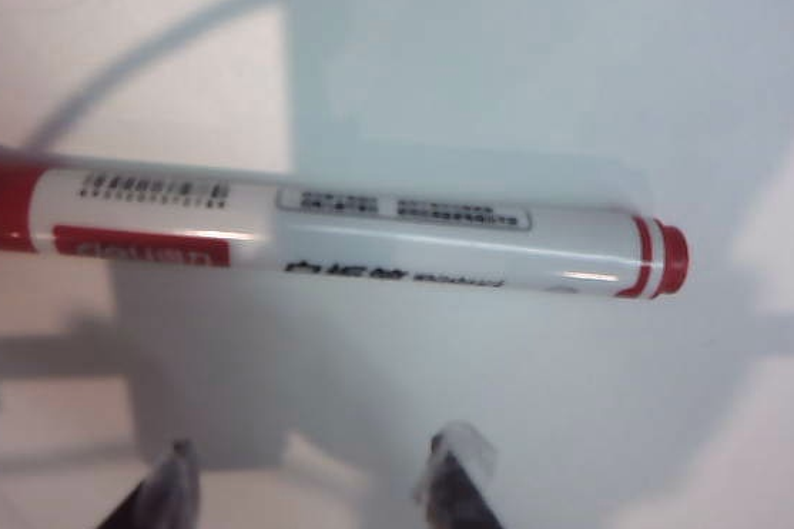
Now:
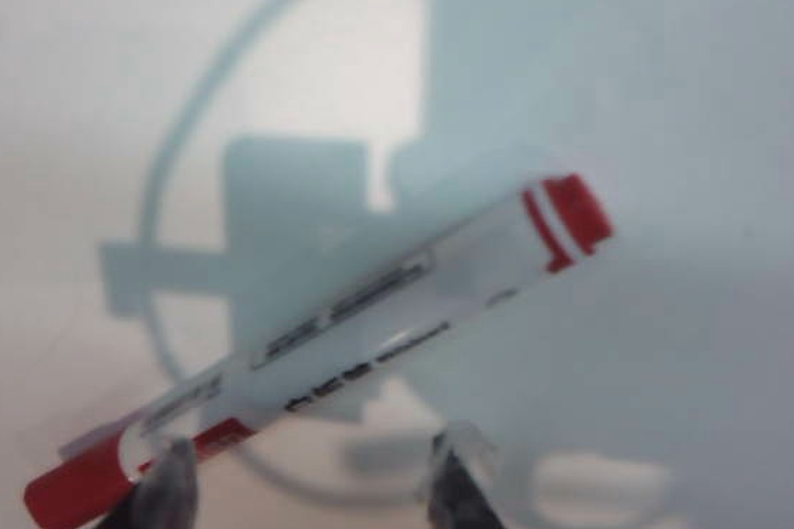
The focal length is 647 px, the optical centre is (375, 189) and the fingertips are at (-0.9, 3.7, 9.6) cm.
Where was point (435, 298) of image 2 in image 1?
[513, 256]
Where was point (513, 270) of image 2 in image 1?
[599, 274]
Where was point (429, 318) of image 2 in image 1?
[493, 269]
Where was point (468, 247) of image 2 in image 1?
[570, 232]
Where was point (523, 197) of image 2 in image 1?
[637, 223]
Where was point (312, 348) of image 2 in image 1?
[362, 227]
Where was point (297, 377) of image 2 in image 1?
[327, 244]
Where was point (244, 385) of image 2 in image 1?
[261, 218]
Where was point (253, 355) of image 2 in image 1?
[278, 193]
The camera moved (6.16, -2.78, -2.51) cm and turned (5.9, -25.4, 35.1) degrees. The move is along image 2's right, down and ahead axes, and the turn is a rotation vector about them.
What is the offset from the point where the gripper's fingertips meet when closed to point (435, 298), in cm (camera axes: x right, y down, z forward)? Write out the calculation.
In image 1: (513, 256)
Lens distortion: small
Corrected for the turn = (513, 256) rotated by (-5.9, 25.4, -35.1) degrees = (895, 129)
Disparity in x = 895 − 435 = 460 px
Pixels from centre = 895 − 375 = 520 px
Depth = (focal length × move right − pixels from centre × move ahead) / disparity = (647 × 6.16 − 520 × (-2.51)) / 460 = (3985.52 − (-1305.2)) / 460 = 5290.72 / 460 = 11.5 cm
Right of the camera = (x − centre x) × depth / focal length = (435 − 375) × 11.5 / 647 = 1.1 cm
Down from the camera = (y − centre y) × depth / focal length = (298 − 189) × 11.5 / 647 = 1.9 cm
From the fingertips = (right, down, depth) − fingertips = (1.1, 1.9, 11.5) − (-0.9, 3.7, 9.6) = (2.0, -1.8, 1.9) cm
Would the fingertips close on that exact spot? no
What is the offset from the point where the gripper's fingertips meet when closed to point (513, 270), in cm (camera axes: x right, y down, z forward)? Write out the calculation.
In image 1: (599, 274)
Lens distortion: small
Corrected for the turn = (599, 274) rotated by (-5.9, 25.4, -35.1) degrees = (1031, 77)
Disparity in x = 1031 − 513 = 518 px
Pixels from centre = 1031 − 375 = 656 px
Depth = (focal length × move right − pixels from centre × move ahead) / disparity = (647 × 6.16 − 656 × (-2.51)) / 518 = (3985.52 − (-1646.56)) / 518 = 5632.08 / 518 = 10.9 cm
Right of the camera = (x − centre x) × depth / focal length = (513 − 375) × 10.9 / 647 = 2.3 cm
Down from the camera = (y − centre y) × depth / focal length = (270 − 189) × 10.9 / 647 = 1.4 cm
From the fingertips = (right, down, depth) − fingertips = (2.3, 1.4, 10.9) − (-0.9, 3.7, 9.6) = (3.2, -2.3, 1.3) cm
Would the fingertips close on that exact spot? no
